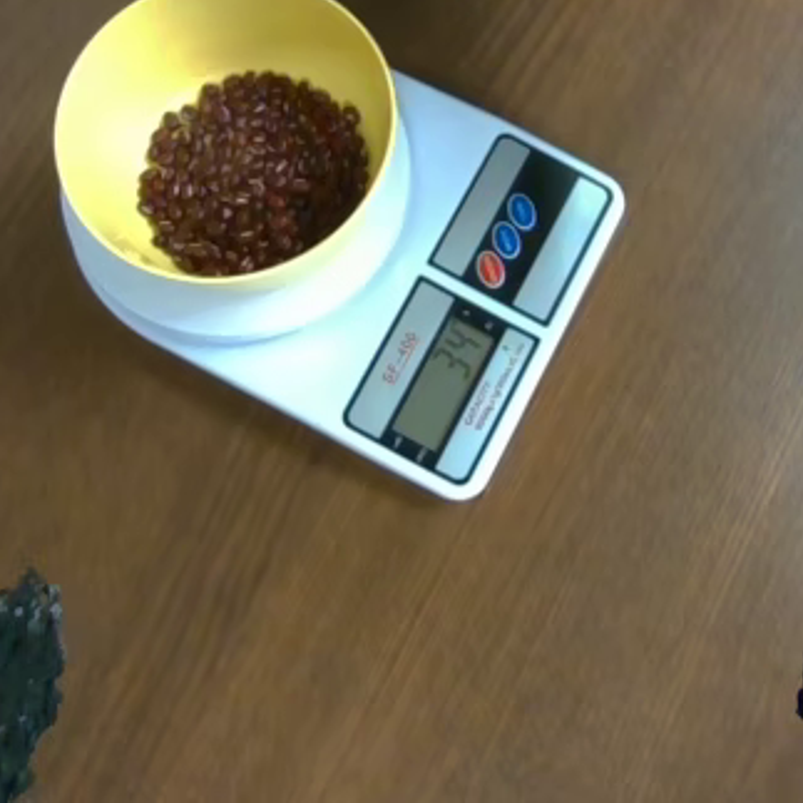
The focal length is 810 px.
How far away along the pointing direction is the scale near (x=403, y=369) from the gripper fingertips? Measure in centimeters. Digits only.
21.7

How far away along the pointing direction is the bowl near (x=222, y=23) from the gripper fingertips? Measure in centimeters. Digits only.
26.4

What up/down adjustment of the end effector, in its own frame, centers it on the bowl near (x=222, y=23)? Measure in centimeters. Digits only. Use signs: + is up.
5.1

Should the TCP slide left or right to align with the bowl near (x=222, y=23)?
left

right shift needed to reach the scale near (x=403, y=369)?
no

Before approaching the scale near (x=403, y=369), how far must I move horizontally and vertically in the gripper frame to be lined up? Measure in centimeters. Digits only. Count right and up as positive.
[-1.7, -7.4]

